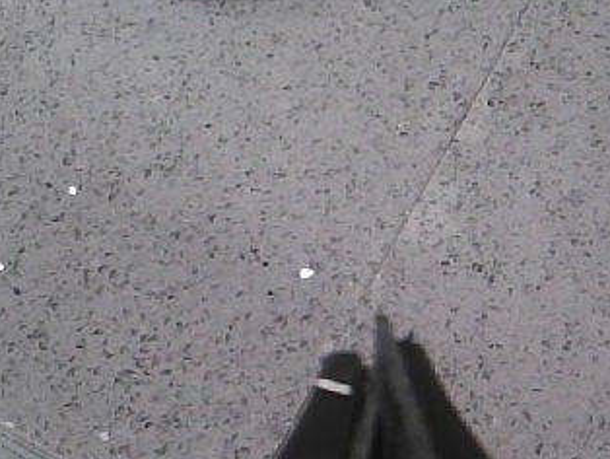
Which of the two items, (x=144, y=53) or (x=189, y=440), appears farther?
(x=144, y=53)

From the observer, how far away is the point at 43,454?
0.299 meters

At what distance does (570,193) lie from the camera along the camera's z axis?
32.7 centimetres

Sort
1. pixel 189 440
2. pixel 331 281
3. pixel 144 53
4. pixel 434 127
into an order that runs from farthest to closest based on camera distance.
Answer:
pixel 144 53, pixel 434 127, pixel 331 281, pixel 189 440

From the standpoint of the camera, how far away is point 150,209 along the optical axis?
33.5 centimetres

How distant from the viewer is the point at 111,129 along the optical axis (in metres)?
0.350

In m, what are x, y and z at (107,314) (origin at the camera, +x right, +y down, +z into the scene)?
(-0.064, 0.027, 0.318)

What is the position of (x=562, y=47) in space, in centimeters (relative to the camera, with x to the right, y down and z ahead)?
(9.8, -6.9, 35.5)

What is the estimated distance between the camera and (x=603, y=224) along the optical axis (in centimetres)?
32.1

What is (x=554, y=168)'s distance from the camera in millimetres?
332

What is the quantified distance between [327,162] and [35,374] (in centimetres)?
11.8

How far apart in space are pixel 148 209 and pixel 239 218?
0.032 metres

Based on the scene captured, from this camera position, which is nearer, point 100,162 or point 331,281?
point 331,281

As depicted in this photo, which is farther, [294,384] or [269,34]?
[269,34]

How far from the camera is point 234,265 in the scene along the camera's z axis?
12.73 inches

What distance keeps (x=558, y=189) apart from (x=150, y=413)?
0.506 ft

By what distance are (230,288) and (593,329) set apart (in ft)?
0.389

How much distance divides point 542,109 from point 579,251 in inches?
2.26

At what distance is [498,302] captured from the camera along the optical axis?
0.311m

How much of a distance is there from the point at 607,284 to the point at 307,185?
0.349 ft

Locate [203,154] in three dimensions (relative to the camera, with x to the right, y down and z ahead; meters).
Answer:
(-0.036, -0.027, 0.343)

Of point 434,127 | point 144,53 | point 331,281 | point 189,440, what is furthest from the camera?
point 144,53

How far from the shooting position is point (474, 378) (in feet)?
0.987
